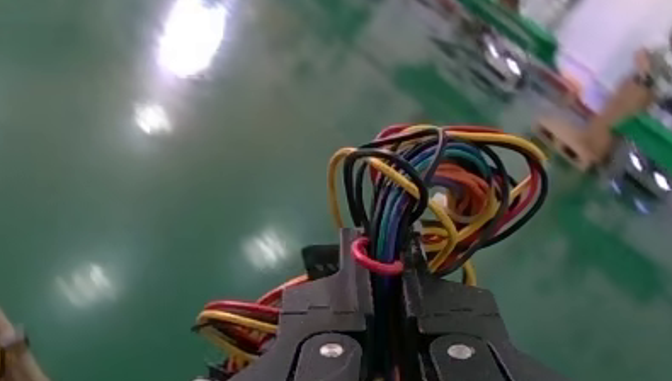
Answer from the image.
<question>How far is the point at (x=281, y=371) from me, looking through this camera, in cm? Number only.</question>
<answer>11</answer>
<question>Given 7.2 cm, is the point at (x=470, y=347) nearer the camera than that? Reply YES or NO.</question>
<answer>NO</answer>
<question>Depth-wise, which is further back, the point at (x=353, y=305) or the point at (x=7, y=344)?</question>
<answer>point at (x=7, y=344)</answer>
<question>Measure the straight-line distance from the point at (x=477, y=354) to the point at (x=7, y=344). Measure in cm. Number only.</question>
<answer>53</answer>
<question>Say the depth of the point at (x=477, y=354). Measure in cm. Number only.</question>
<answer>11</answer>
<question>What's the distance between the point at (x=470, y=347) and the point at (x=281, y=371), in cm? Number only.</question>
<answer>3</answer>
